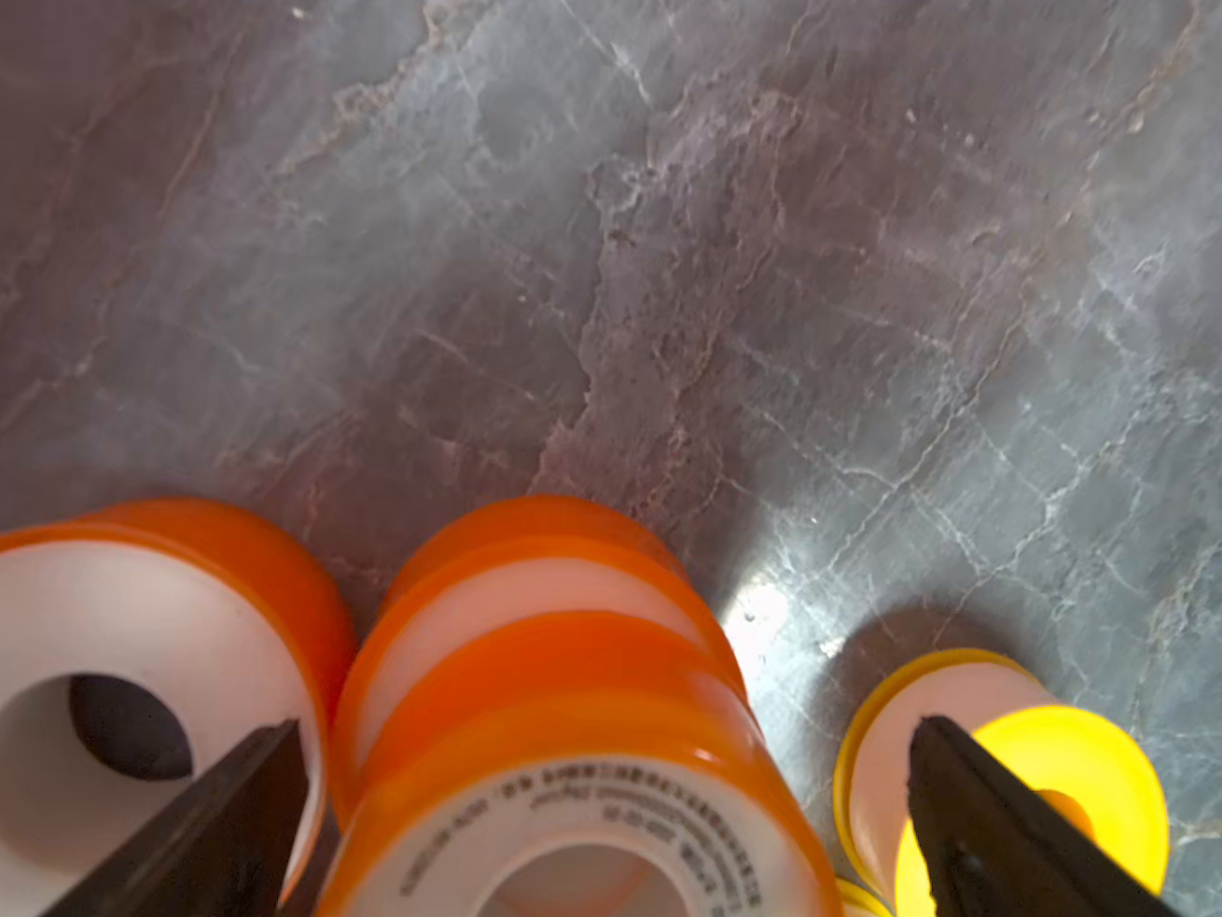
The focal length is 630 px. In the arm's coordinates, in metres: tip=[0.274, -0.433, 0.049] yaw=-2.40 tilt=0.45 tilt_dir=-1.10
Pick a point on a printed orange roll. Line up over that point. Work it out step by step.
Printed orange roll: pixel (566, 821)
Going straight down, the gripper lands at: (602, 752)
Error right in the picture ≈ -0.007 m
Error up in the picture ≈ 0.005 m (measured in the arm's xy plane; from this camera angle, the point appears below the landing spot)
Picture right, in the arm's axes = (cos(yaw), sin(yaw)) = (cos(-2.40), sin(-2.40)) = (-0.737, -0.675)
Picture up, in the arm's axes = (-sin(yaw), cos(yaw)) = (0.675, -0.737)
Move = error right × picture right + error up × picture up = -0.007 × (-0.737, -0.675) + 0.005 × (0.675, -0.737) = (0.009, 0.001) m
New position = tip + move = (0.274, -0.433) + (0.009, 0.001) = (0.283, -0.432) m
Length of the move = √(0.009² + 0.001²) = 0.009 m
Lined up before moving (within 0.02 m)? 0.009 < 0.02, so yes
